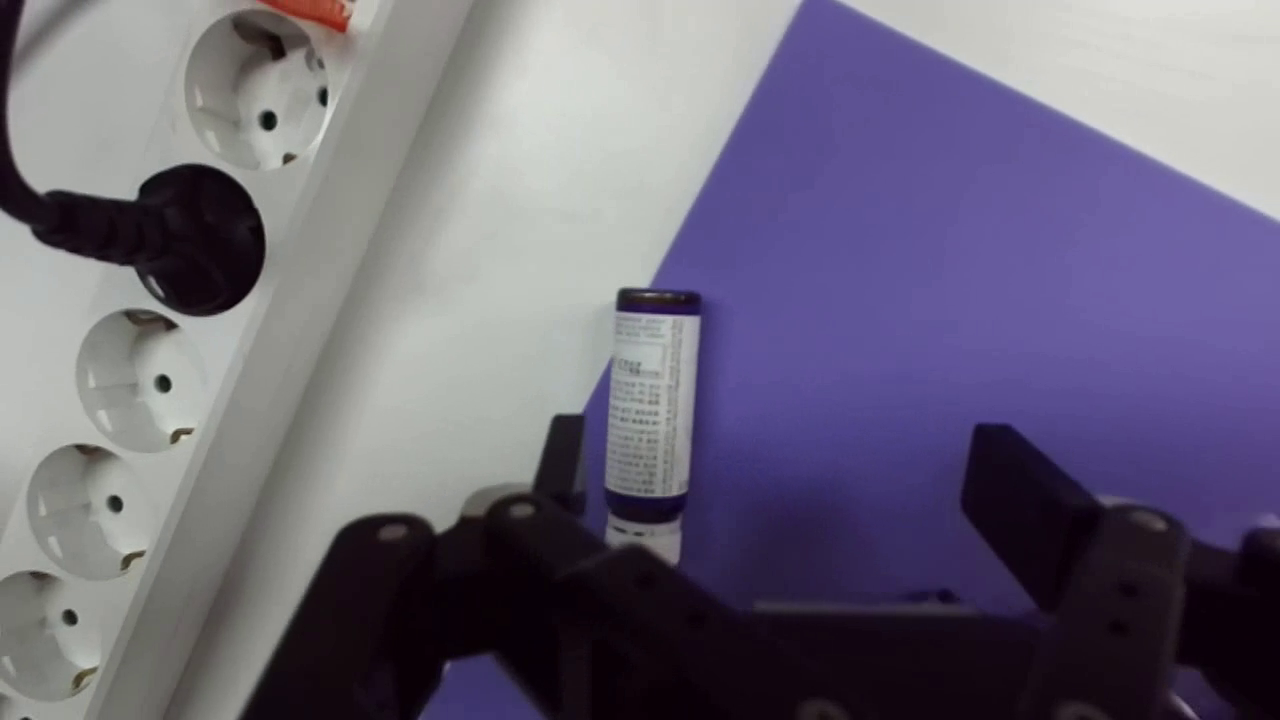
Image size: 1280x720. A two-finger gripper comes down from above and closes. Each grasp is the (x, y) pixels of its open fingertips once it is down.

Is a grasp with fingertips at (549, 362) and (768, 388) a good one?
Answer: Yes

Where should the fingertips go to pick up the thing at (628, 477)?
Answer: [[579, 410], [732, 423]]

